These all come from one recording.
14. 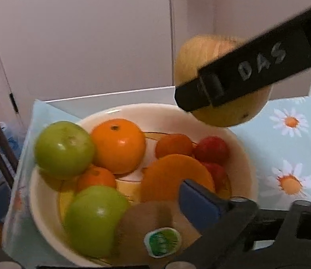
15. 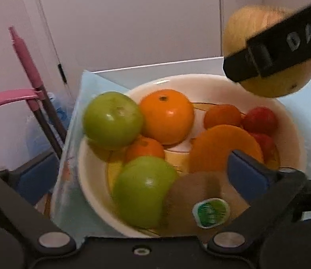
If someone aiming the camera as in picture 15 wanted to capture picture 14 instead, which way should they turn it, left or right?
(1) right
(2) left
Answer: (1)
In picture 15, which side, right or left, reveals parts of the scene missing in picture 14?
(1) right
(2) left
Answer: (2)
